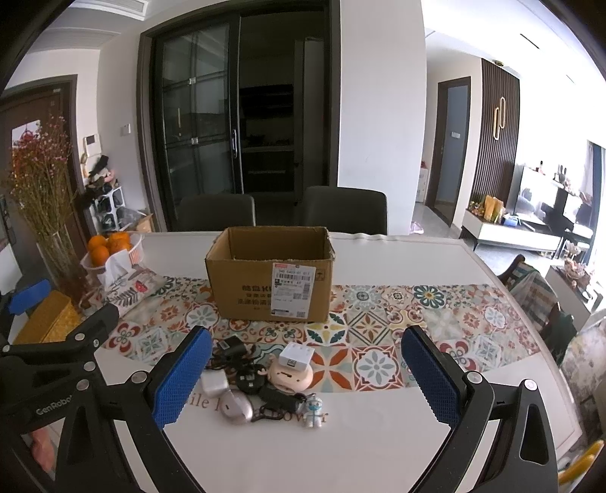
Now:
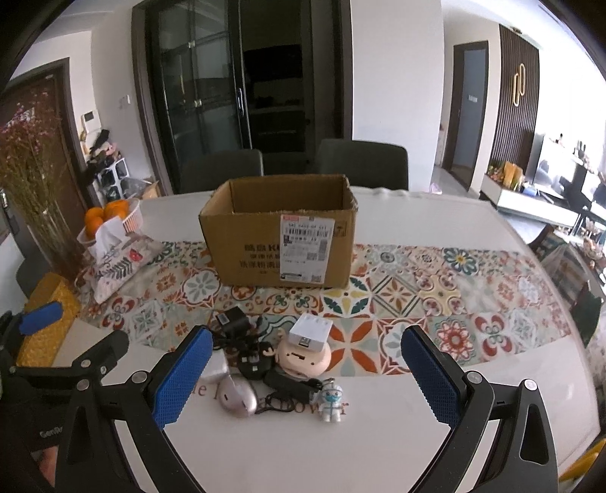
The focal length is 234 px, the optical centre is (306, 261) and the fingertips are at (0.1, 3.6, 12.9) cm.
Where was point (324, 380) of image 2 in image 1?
[307, 394]
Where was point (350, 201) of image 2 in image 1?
[329, 251]
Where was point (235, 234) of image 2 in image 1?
[234, 276]
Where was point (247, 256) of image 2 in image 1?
[244, 294]
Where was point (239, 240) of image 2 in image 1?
[237, 281]
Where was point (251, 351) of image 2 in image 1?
[247, 370]
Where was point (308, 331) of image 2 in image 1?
[294, 355]
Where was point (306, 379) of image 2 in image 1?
[293, 393]
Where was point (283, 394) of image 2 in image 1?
[274, 405]
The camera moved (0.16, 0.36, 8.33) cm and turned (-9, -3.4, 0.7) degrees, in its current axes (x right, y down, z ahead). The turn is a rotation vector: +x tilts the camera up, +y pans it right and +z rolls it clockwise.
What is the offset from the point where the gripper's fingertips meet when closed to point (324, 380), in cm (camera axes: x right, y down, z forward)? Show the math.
In image 1: (307, 394)
Lens distortion: too large to triangulate
Estimated depth ≈ 28.2 cm
Right of the camera ≈ 2.3 cm
Down from the camera ≈ 15.8 cm
From the fingertips = (right, down, depth) - fingertips = (2.3, 15.8, 28.2) - (0.1, 3.6, 12.9) = (2.2, 12.2, 15.3) cm
Between the fingers? no
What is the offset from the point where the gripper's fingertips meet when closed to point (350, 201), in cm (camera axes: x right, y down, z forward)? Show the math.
In image 1: (329, 251)
Lens distortion: too large to triangulate
Estimated depth ≈ 33.3 cm
Right of the camera ≈ 6.6 cm
Down from the camera ≈ -8.8 cm
From the fingertips = (right, down, depth) - fingertips = (6.6, -8.8, 33.3) - (0.1, 3.6, 12.9) = (6.5, -12.4, 20.4) cm
Between the fingers? no
